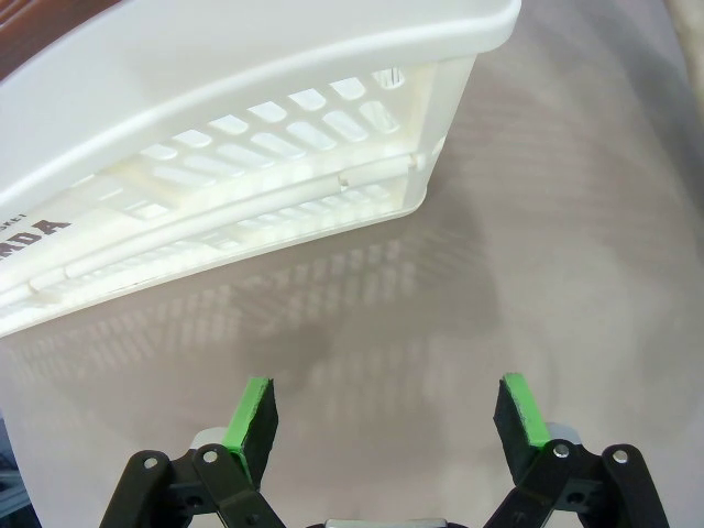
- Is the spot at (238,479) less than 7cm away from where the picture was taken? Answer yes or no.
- No
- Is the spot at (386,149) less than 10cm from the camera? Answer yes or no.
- No
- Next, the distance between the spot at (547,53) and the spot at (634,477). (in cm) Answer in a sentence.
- My estimate is 28.1cm.
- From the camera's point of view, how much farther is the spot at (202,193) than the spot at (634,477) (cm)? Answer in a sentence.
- The spot at (202,193) is 6.5cm farther back.
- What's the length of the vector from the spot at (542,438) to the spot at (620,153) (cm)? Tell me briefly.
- Best guess: 23.0cm.
